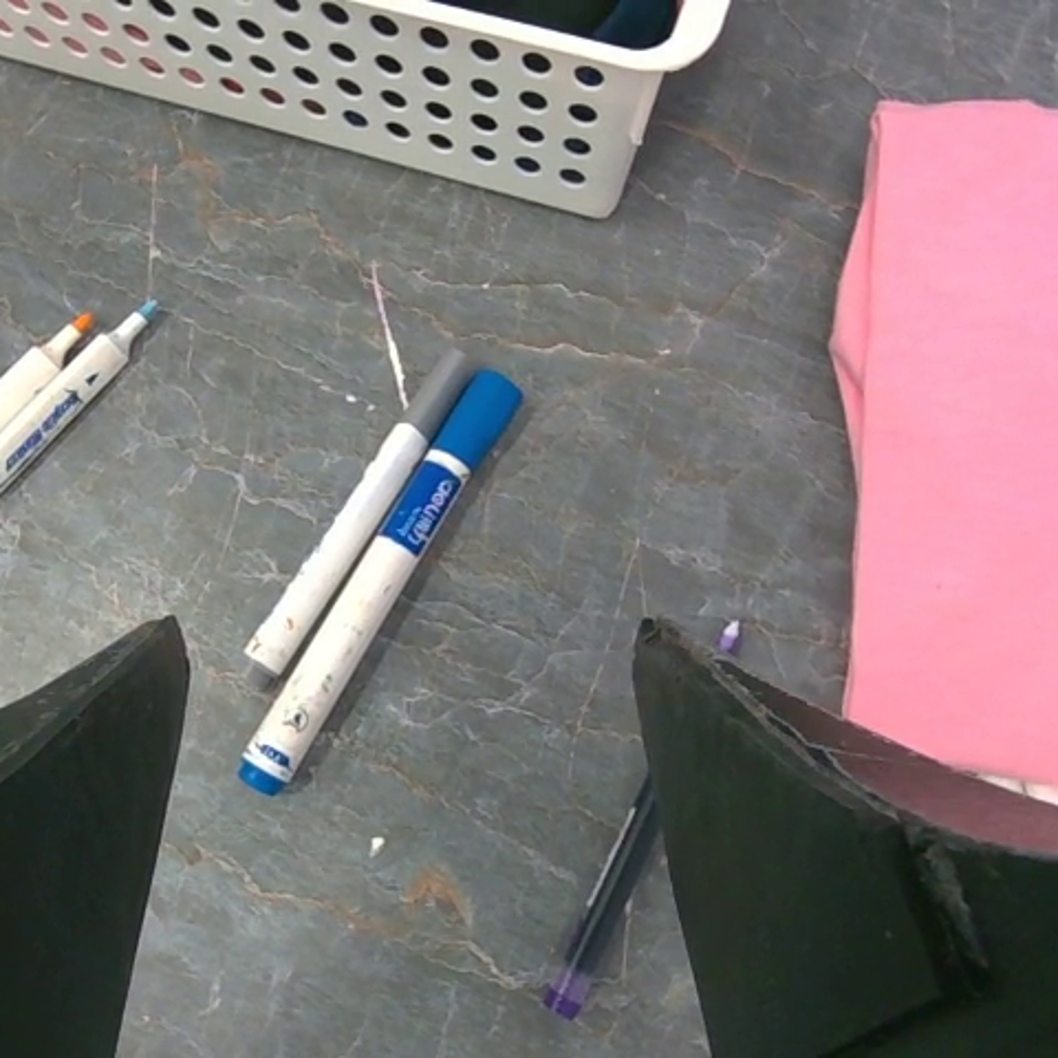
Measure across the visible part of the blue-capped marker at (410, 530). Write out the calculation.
Actual size ~ 14.1 cm
Endpoints: (254, 786), (504, 378)
Size in pixels = sqrt((504 - 254)**2 + (786 - 378)**2) = 479 px
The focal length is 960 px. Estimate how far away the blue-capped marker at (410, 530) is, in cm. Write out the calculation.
Distance from the camera = focal length * actual size / size in pixels = 960 * 14.1 / 479 = 28.3 cm
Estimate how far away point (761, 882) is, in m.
0.095
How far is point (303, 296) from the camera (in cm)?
32.1
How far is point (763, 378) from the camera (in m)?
0.306
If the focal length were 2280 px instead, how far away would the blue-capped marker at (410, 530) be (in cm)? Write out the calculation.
Distance from the camera = focal length * actual size / size in pixels = 2280 * 14.1 / 479 = 67.1 cm
